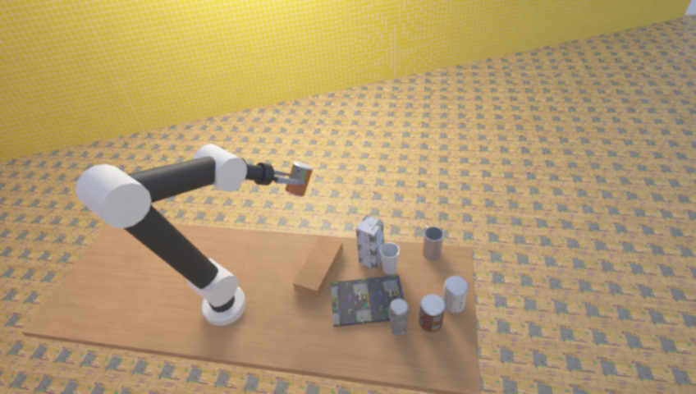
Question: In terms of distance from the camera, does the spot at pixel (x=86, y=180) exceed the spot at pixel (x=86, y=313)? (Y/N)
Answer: N

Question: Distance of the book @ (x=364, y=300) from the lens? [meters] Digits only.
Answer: 1.38

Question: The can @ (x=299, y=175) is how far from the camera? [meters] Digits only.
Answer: 1.42

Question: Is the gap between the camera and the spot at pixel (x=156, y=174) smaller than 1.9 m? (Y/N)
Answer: Y

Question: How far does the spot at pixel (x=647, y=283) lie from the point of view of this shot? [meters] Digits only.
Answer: 2.21

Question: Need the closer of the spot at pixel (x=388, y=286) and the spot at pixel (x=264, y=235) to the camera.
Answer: spot at pixel (x=388, y=286)

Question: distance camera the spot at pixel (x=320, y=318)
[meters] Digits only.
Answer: 1.36

